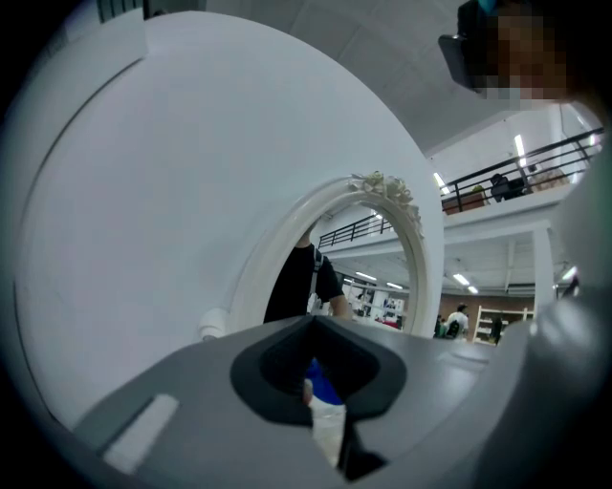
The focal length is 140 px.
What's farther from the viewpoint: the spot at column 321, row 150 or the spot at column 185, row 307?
That's the spot at column 321, row 150.
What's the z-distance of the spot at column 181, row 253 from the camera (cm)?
The camera is 17.8 cm from the spot at column 181, row 253.
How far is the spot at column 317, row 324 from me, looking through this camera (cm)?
Around 9.6 cm.
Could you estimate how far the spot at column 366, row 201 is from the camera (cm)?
32.5 cm, roughly.
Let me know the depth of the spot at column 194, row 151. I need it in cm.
Its depth is about 19.2 cm.
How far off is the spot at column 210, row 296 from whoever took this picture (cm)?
It's roughly 18.9 cm from the lens.
